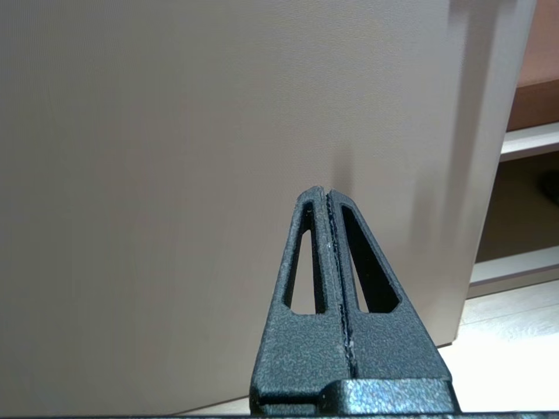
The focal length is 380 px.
(1) From where the camera stands, is the point at (x=237, y=290) or the point at (x=328, y=164) closer?
Solution: The point at (x=328, y=164).
(2) Hey, which is nearer the camera, the point at (x=190, y=308) or the point at (x=402, y=79)?
Solution: The point at (x=402, y=79).
(3) Depth to the point at (x=423, y=75), please. (in centimeters)
Solution: 42.6 cm.
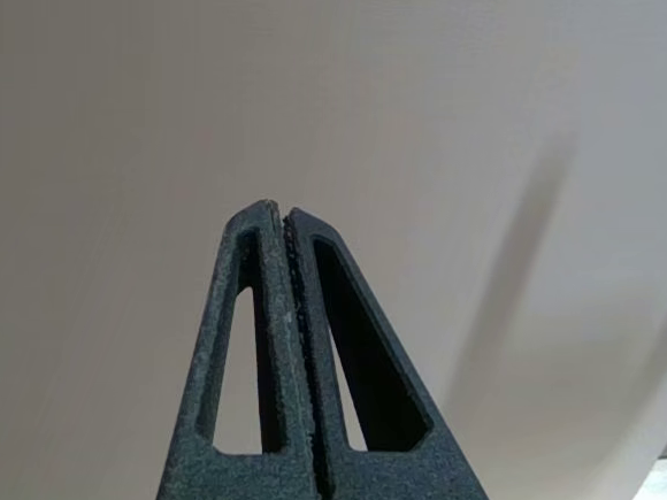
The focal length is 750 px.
(4) From where the camera stands, is the point at (x=591, y=178) or the point at (x=14, y=161) closer?
Solution: The point at (x=14, y=161).
(5) Hey, which is nearer the camera, the point at (x=516, y=369) or the point at (x=452, y=256)?
Solution: The point at (x=452, y=256).
(6) Depth to the point at (x=400, y=275), please. (in centimeters)
Solution: 54.3 cm.
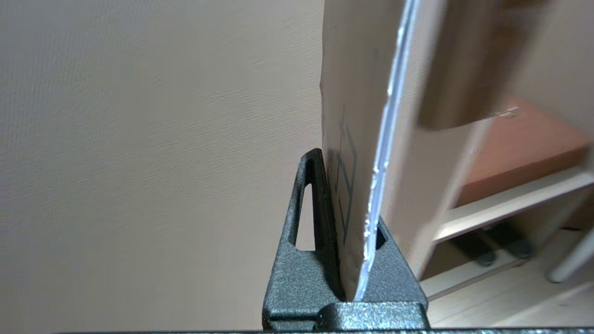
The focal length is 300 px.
(7) From where the camera stands, is the point at (x=239, y=279) or the point at (x=297, y=26) closer?
Solution: The point at (x=297, y=26).
(8) Hey, which is nearer the camera, the point at (x=36, y=150) or the point at (x=240, y=272)?
Solution: The point at (x=36, y=150).
(9) Depth to the point at (x=437, y=275), please. (in centimeters)
Solution: 96.3 cm.
